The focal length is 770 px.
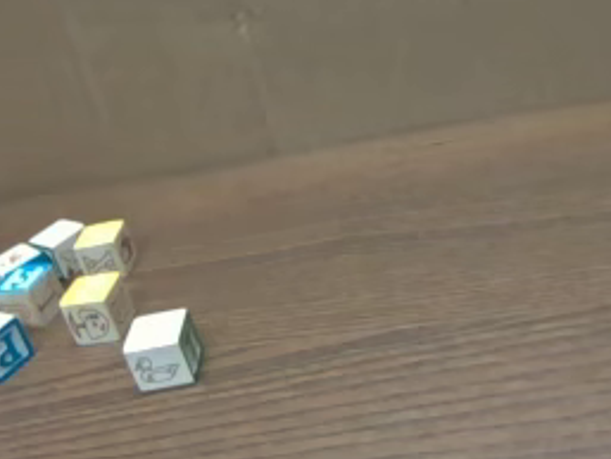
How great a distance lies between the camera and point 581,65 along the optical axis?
58.5cm

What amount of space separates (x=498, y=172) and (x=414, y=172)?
63 millimetres

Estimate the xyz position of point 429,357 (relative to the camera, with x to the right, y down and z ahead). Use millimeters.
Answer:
(63, 64, 392)

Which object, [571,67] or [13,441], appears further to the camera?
[571,67]

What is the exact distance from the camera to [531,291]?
41.5 centimetres

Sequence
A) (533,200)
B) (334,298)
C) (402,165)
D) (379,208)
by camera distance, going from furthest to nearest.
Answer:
1. (402,165)
2. (379,208)
3. (533,200)
4. (334,298)

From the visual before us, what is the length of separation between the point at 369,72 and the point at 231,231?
0.173 meters

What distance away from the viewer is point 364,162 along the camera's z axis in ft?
1.993

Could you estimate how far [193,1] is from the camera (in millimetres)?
606

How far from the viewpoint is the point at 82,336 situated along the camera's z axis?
1.569 feet

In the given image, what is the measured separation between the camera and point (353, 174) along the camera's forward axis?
0.591 m

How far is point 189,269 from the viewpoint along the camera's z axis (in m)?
0.531

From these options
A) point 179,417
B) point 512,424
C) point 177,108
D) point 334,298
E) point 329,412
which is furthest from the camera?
point 177,108

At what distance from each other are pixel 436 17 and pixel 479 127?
9.5cm

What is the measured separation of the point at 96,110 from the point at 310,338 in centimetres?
34.6

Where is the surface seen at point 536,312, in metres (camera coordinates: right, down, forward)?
(0.120, 0.042, 0.399)

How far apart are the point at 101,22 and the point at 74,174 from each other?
6.02 inches

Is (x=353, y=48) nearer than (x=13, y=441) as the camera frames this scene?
No

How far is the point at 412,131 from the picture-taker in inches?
25.03

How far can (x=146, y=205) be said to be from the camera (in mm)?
639

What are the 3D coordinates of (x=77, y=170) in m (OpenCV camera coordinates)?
(-0.207, -0.055, 0.710)

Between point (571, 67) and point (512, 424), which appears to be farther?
point (571, 67)

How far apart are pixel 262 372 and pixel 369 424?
7.6 cm
